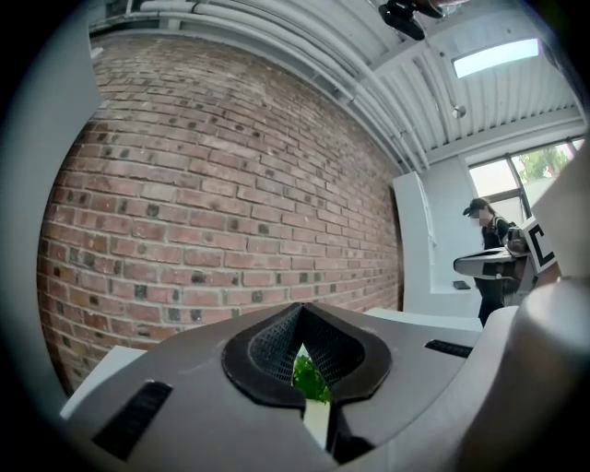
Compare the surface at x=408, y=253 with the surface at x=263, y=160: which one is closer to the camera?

the surface at x=263, y=160

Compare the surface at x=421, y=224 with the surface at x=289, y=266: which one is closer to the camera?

the surface at x=289, y=266

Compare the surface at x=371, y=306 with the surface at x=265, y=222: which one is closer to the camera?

the surface at x=265, y=222

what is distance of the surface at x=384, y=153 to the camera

1503 millimetres

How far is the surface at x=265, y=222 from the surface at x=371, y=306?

857 millimetres

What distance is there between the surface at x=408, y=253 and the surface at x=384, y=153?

1331 millimetres

